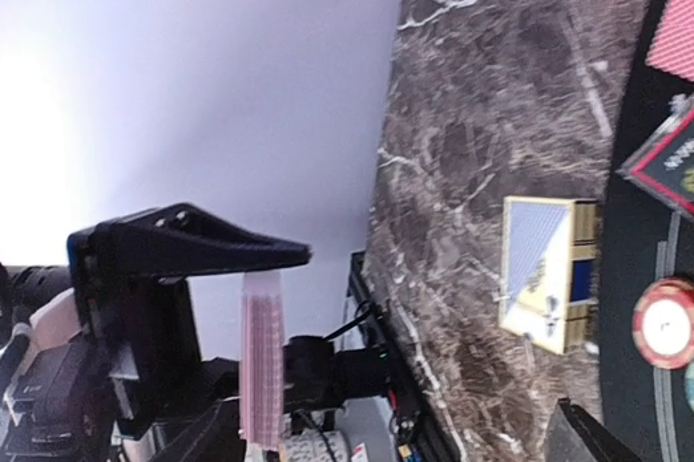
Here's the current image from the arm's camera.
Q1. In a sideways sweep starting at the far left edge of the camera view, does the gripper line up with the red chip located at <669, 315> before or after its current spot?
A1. after

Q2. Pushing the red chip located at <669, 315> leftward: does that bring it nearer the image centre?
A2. yes

